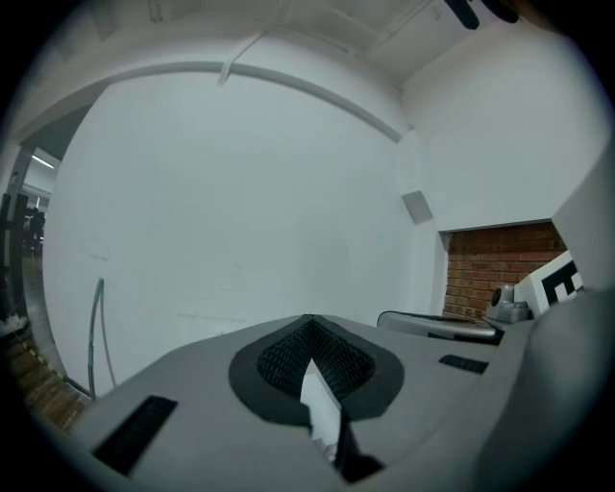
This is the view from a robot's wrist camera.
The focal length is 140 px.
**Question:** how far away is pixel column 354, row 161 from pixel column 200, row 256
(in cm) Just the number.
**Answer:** 82.6

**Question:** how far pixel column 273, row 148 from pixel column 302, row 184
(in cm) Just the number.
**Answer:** 20.5

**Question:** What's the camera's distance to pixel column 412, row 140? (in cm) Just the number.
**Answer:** 83.6

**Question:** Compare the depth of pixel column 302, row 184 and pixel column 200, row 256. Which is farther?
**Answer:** pixel column 302, row 184

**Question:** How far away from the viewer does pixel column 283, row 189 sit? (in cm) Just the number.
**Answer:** 55.3

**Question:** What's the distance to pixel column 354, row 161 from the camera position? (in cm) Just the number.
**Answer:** 69.0

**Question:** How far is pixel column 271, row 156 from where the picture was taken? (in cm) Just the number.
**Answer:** 53.7

